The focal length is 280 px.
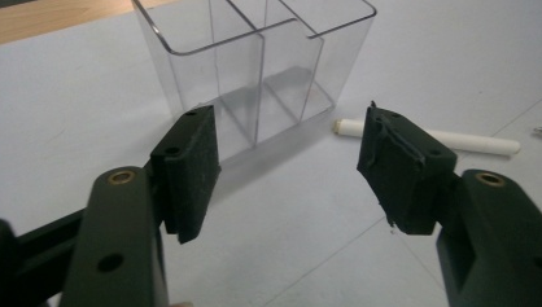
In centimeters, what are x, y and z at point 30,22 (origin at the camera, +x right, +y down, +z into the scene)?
(-25.3, -13.8, 29.5)

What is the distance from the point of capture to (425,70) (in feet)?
0.90

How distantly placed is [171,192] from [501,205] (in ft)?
0.27

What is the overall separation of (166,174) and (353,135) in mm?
171

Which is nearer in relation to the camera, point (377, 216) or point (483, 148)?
point (377, 216)

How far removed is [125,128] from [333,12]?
6.90 inches

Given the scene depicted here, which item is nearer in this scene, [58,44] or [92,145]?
[92,145]

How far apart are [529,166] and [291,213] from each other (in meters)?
0.20

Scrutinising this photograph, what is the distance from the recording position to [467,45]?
0.30 meters

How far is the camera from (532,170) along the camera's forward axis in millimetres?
221

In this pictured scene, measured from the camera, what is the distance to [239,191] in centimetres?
19.2

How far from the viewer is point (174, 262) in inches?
6.49

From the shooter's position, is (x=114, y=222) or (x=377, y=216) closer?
(x=114, y=222)

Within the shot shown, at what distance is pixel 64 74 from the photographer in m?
0.23

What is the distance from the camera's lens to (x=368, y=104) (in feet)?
0.80

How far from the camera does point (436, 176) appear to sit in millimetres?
77

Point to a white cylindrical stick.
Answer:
(479, 144)

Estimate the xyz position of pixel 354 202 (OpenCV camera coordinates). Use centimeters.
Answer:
(5.8, 3.4, 19.4)
